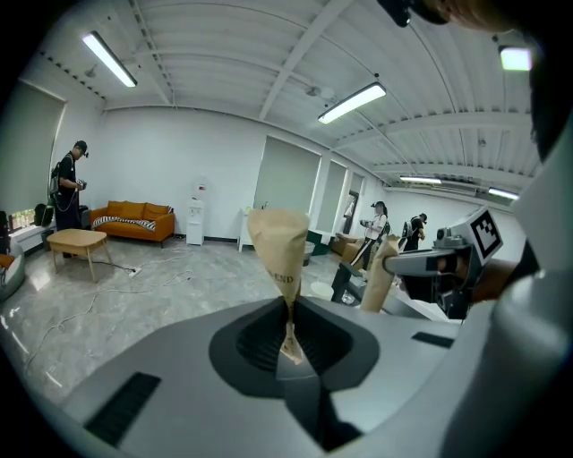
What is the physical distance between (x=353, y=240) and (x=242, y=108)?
4046 millimetres

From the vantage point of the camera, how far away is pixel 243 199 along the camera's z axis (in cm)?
283.2

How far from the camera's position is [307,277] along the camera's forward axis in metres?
2.152

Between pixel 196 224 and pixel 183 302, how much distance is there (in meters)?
1.593

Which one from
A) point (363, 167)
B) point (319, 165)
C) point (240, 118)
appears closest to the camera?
point (240, 118)

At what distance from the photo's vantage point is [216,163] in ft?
7.893

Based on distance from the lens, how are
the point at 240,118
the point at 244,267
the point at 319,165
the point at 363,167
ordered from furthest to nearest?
1. the point at 363,167
2. the point at 319,165
3. the point at 240,118
4. the point at 244,267

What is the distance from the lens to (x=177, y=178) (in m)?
2.159

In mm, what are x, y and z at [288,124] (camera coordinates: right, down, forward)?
(40, -2349, 2572)

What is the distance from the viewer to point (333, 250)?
12.401 ft

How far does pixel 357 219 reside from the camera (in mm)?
4339

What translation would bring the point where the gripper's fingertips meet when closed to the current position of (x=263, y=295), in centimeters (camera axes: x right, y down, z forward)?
(-29.0, 75.1, 142.2)

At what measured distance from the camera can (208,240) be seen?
2.692 meters

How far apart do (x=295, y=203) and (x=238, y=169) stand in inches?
62.27

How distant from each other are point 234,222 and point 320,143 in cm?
281.7

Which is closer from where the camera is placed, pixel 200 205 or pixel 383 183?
pixel 200 205

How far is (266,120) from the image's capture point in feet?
7.829

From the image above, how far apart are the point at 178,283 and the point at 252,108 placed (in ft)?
10.874

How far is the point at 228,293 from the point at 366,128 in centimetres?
366.4

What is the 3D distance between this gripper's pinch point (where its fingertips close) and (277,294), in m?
1.690

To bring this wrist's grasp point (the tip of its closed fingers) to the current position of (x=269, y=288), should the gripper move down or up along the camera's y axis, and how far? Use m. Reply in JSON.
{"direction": "down", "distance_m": 0.727}

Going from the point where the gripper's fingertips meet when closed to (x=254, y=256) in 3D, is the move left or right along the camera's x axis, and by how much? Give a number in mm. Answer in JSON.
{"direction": "left", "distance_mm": 625}

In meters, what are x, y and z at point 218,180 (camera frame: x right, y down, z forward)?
(-1.414, -1.017, 2.508)

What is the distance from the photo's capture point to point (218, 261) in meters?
2.014

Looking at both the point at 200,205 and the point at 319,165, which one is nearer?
the point at 200,205

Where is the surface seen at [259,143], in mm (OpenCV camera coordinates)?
(-610, -1899, 2647)

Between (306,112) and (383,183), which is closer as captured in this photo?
(306,112)
